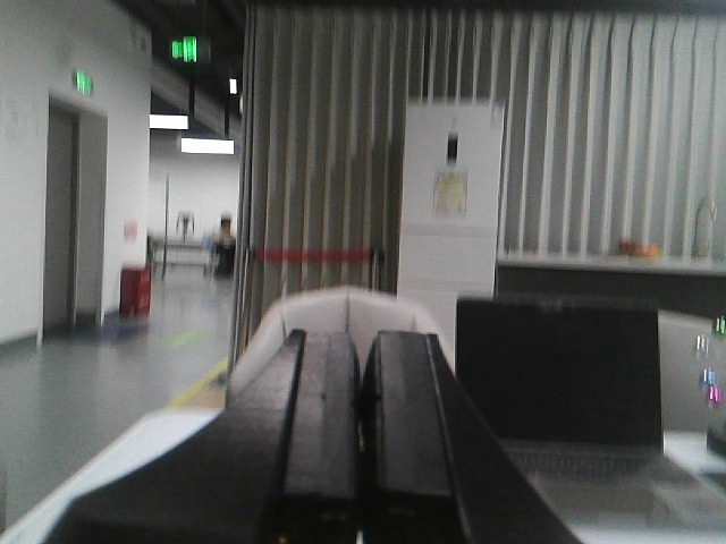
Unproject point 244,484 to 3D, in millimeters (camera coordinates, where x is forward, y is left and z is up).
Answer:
(70, 15, -30)

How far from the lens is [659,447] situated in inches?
31.81

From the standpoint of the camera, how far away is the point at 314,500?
0.232 ft

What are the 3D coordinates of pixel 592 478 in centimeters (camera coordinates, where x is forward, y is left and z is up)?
(69.9, -28.5, -28.9)

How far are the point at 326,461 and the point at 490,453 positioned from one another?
2.4cm

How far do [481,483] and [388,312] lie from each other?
1.162 metres

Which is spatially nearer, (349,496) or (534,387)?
(349,496)

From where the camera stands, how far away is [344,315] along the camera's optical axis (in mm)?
1235

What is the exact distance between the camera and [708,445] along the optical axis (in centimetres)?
84.6

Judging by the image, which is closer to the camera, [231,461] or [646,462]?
[231,461]

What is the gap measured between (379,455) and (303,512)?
1.3 cm

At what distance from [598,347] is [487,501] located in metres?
0.839

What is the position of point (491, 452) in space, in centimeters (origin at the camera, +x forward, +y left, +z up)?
(8.0, -1.8, -2.9)

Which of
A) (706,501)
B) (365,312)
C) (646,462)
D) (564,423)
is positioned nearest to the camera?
(706,501)

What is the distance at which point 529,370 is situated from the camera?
82.8cm

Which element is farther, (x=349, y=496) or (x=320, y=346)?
(x=320, y=346)

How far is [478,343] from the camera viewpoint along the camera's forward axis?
2.738 feet

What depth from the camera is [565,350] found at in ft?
2.726

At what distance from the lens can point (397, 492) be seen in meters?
0.072

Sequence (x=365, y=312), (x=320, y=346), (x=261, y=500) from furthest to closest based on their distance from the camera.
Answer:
(x=365, y=312) → (x=320, y=346) → (x=261, y=500)

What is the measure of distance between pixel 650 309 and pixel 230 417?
0.884 meters

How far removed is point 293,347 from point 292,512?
0.039 metres

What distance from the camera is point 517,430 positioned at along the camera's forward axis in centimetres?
81.5
